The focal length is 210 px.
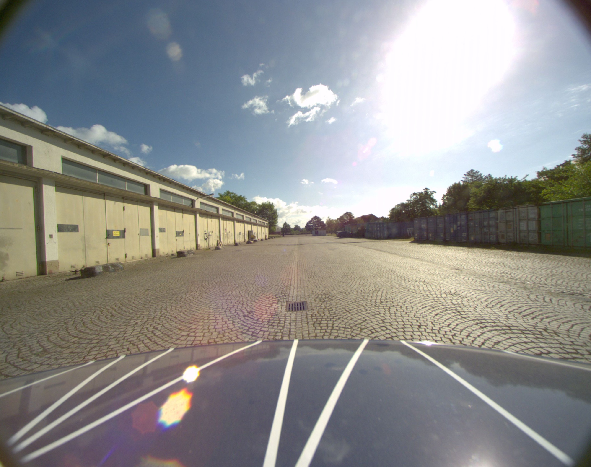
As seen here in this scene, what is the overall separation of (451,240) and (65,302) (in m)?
24.0

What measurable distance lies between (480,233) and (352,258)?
11.4m

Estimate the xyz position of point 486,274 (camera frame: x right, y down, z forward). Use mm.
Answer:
(6655, 1362, 7271)

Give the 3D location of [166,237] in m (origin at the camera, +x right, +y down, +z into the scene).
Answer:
(-9.61, 0.13, 15.32)

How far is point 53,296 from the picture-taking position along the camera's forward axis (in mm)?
5693

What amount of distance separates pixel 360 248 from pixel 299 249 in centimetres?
548

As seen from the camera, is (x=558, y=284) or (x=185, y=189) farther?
(x=185, y=189)

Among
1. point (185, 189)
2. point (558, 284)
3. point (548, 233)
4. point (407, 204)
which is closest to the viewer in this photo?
point (558, 284)

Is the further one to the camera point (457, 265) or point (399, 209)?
point (399, 209)

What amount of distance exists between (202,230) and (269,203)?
52.4 meters

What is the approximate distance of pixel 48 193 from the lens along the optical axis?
26.4ft

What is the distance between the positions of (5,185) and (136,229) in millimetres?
5708

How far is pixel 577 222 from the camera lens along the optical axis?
34.1 ft

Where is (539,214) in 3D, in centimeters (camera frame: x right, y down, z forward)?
(1401, -125, 1197)

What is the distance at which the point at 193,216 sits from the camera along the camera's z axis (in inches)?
765

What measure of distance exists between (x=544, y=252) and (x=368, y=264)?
31.5 ft

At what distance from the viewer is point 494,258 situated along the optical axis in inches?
399

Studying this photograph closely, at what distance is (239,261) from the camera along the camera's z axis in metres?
12.2

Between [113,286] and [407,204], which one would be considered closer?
[113,286]

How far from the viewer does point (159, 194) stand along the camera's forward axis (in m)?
14.4

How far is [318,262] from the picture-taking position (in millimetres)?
11248

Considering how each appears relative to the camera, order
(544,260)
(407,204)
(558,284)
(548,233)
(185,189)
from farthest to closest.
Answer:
(407,204) → (185,189) → (548,233) → (544,260) → (558,284)

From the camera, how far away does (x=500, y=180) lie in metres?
34.3
